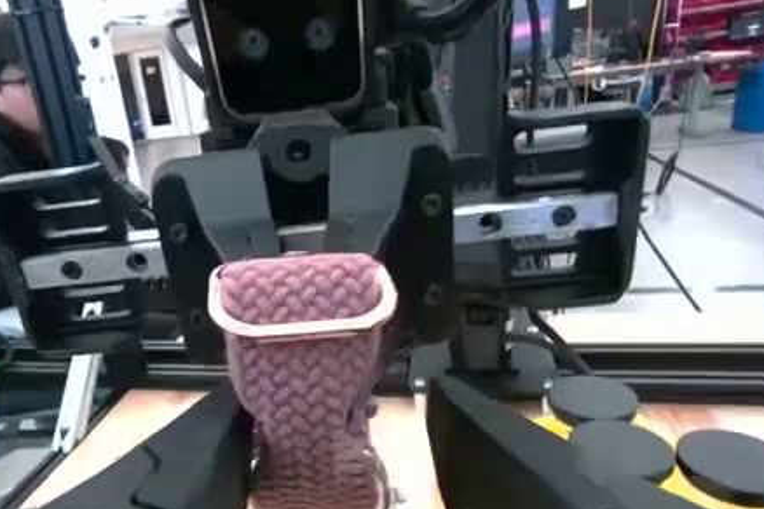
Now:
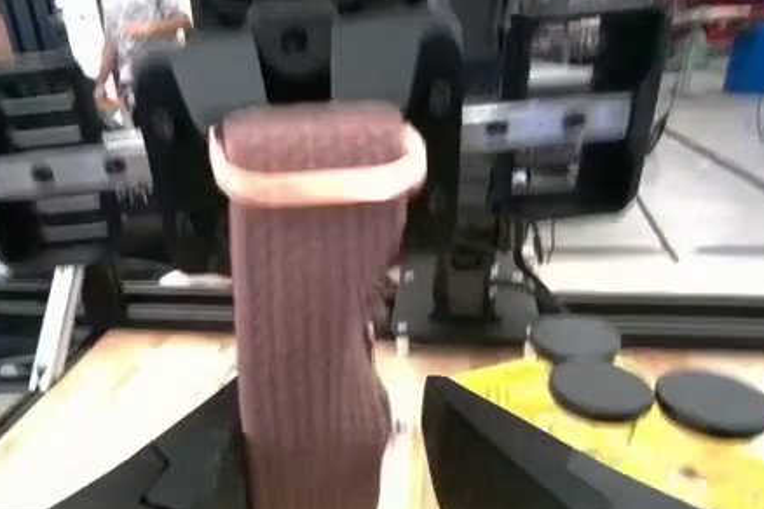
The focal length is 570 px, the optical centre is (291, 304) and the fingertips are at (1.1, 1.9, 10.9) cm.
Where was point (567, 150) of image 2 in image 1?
[562, 236]
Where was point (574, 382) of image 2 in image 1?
[593, 441]
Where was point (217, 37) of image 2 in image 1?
[228, 153]
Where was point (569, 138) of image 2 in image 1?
[561, 228]
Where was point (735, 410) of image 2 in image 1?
[760, 477]
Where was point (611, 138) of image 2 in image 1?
[603, 226]
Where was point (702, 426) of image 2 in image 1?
[726, 494]
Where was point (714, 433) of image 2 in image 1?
[739, 502]
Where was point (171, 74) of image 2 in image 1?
[185, 187]
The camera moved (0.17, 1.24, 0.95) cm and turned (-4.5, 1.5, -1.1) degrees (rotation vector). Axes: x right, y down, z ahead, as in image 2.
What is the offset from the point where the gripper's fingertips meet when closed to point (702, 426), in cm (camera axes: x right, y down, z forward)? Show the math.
Same point in image 1: (726, 494)
Lens distortion: small, but the parallax is too slight for a reliable depth
Depth ≈ 24.6 cm
Right of the camera ≈ 18.0 cm
Down from the camera ≈ 5.3 cm
From the fingertips = (right, down, depth) − fingertips = (18.0, 5.3, 24.6) − (1.1, 1.9, 10.9) = (16.9, 3.4, 13.7) cm
If I closed now, would that point be between the fingertips? no
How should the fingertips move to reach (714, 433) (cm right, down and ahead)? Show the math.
Same point in image 1: (739, 502)
Lens distortion: small, but the parallax is too slight for a reliable depth
Depth ≈ 24.6 cm
Right of the camera ≈ 18.5 cm
Down from the camera ≈ 5.6 cm
From the fingertips = (right, down, depth) − fingertips = (18.5, 5.6, 24.6) − (1.1, 1.9, 10.9) = (17.4, 3.7, 13.7) cm
If I closed now, would that point be between the fingertips? no
